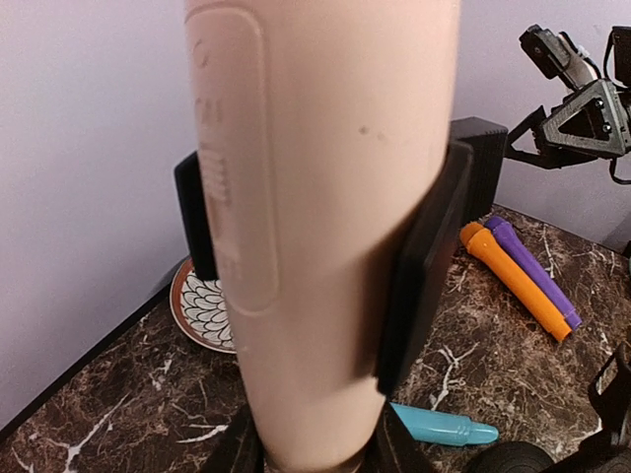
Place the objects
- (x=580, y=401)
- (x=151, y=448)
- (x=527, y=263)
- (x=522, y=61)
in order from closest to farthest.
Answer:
(x=151, y=448) → (x=580, y=401) → (x=527, y=263) → (x=522, y=61)

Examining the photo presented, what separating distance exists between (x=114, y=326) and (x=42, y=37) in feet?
1.233

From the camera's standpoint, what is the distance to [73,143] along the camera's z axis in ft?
0.958

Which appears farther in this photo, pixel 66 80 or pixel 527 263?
pixel 527 263

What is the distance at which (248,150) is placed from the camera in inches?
1.45

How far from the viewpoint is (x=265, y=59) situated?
32mm

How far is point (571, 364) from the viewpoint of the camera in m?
0.327

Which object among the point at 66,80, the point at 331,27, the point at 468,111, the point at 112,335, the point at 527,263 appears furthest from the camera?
the point at 468,111

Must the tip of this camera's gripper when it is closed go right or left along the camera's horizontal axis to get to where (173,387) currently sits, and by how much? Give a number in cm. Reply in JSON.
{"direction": "left", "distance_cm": 15.4}

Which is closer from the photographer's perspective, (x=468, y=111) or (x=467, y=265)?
(x=467, y=265)

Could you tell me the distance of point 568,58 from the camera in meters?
0.227

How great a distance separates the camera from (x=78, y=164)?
0.305 meters

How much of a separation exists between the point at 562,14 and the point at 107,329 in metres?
0.907

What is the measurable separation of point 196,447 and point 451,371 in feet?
0.952

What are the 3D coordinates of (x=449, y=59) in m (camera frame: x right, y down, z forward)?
(0.018, -0.023, 0.036)

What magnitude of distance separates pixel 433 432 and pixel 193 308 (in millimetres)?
312

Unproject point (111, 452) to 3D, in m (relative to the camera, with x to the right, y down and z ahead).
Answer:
(-0.207, 0.228, 0.267)

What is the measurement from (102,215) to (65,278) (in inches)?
3.51

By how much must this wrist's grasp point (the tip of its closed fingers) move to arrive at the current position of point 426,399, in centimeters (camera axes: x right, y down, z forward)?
(12.6, 12.0, 23.0)

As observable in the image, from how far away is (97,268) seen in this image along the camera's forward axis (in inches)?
14.43

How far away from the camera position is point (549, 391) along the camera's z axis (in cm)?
30.4

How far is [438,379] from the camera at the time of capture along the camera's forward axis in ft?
1.115

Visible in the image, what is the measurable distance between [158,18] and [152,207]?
0.798ft

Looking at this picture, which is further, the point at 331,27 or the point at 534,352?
the point at 534,352

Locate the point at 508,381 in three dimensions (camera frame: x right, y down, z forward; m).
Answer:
(0.237, 0.169, 0.325)

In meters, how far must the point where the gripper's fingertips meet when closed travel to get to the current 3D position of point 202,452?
0.268

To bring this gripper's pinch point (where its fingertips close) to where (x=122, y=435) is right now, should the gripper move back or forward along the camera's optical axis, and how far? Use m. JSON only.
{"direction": "forward", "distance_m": 0.193}
